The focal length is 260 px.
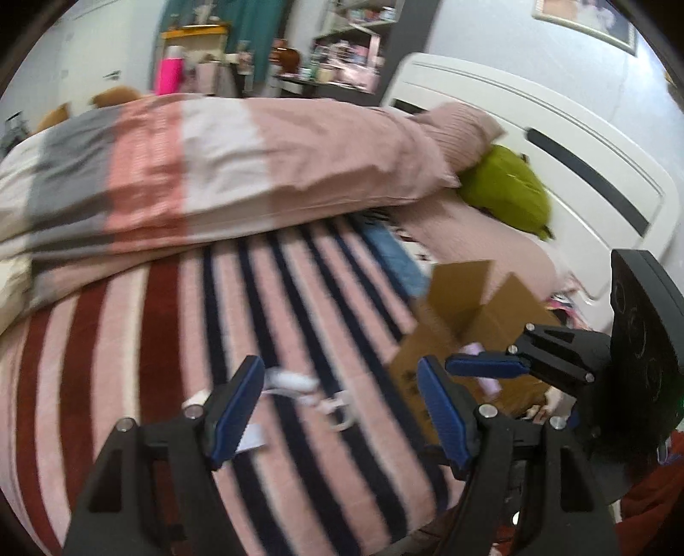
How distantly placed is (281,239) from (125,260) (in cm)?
31.8

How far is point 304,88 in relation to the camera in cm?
122.4

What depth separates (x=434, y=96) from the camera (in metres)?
0.925

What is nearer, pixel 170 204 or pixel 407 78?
pixel 170 204

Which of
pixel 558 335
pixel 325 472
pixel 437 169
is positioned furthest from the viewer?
pixel 437 169

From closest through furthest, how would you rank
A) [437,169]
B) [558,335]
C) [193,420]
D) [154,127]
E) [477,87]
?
[193,420] < [558,335] < [154,127] < [437,169] < [477,87]

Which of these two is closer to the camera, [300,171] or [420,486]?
[420,486]

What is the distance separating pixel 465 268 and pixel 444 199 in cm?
45.5

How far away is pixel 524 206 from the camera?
1.878 feet

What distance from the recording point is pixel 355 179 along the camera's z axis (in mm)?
512

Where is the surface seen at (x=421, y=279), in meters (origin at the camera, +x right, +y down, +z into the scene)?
(0.169, -0.021, 0.532)

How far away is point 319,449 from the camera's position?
0.875 feet

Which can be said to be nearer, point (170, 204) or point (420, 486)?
point (420, 486)

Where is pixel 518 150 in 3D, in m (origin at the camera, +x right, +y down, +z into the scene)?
(0.623, -0.487, 0.665)

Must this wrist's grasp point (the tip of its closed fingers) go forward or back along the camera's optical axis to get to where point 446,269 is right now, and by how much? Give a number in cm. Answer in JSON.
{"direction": "forward", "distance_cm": 15.1}

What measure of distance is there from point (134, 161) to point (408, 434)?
63.0cm

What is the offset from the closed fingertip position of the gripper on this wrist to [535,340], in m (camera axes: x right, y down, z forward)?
(0.141, 0.002, 0.019)

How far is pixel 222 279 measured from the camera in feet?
1.365

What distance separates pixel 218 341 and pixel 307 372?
132 millimetres

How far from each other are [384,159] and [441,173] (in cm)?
13.2

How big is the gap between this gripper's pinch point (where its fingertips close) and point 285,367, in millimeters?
226

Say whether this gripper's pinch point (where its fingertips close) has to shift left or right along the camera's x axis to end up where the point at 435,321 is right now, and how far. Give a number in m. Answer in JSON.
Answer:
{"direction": "right", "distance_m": 0.085}

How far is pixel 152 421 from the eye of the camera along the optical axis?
0.223 meters

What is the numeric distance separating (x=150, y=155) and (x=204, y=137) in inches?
4.35

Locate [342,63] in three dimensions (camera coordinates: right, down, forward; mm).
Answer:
(9, -1395, 1178)

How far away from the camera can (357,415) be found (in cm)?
30.7

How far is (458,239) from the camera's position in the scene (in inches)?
21.87
